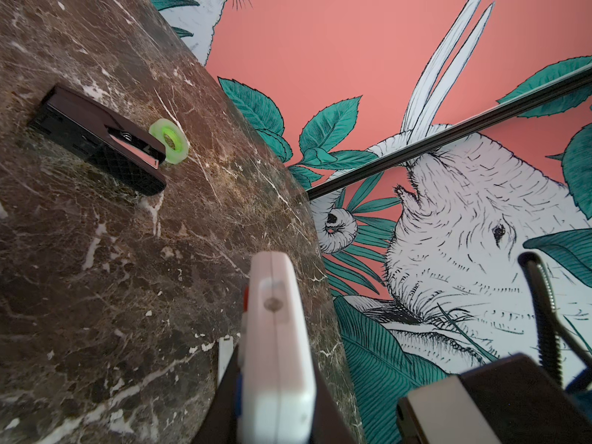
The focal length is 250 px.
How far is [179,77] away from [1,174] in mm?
291

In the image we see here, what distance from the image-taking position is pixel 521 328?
25.91 inches

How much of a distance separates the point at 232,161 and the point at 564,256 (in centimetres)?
80.3

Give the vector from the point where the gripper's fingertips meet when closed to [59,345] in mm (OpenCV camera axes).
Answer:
(-139, 25, 50)

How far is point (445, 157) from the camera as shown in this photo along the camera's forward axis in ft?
2.811

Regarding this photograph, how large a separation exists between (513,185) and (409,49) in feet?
1.526

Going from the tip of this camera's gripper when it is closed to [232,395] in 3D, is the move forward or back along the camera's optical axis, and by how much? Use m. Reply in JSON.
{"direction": "back", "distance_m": 0.028}

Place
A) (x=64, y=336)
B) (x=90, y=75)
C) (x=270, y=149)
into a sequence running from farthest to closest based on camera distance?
(x=270, y=149) > (x=90, y=75) > (x=64, y=336)

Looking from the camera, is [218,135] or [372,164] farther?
[372,164]

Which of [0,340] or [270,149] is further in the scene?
[270,149]

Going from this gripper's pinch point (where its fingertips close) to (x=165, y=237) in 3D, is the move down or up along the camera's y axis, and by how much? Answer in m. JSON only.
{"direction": "up", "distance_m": 0.033}

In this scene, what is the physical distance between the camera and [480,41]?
2.039 ft

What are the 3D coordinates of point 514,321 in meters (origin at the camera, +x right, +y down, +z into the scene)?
(0.519, 0.222, 0.667)

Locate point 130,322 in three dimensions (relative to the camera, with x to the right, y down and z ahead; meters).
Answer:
(-0.135, 0.076, 0.191)

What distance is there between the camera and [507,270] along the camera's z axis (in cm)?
70.3

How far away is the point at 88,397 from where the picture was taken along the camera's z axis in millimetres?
152

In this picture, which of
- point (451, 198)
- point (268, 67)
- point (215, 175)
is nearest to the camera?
point (215, 175)

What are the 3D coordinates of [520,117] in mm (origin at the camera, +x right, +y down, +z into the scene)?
(656, -289, 802)

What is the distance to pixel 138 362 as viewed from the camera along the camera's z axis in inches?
7.38

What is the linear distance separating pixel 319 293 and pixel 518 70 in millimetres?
767

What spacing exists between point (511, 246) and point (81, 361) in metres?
0.895

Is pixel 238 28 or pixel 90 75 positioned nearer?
pixel 90 75

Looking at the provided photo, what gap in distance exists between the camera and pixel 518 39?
64.0cm

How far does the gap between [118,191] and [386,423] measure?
0.814m

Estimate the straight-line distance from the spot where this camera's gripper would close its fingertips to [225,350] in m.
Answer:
0.208

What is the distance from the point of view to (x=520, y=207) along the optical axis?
0.734m

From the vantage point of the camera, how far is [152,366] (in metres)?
0.197
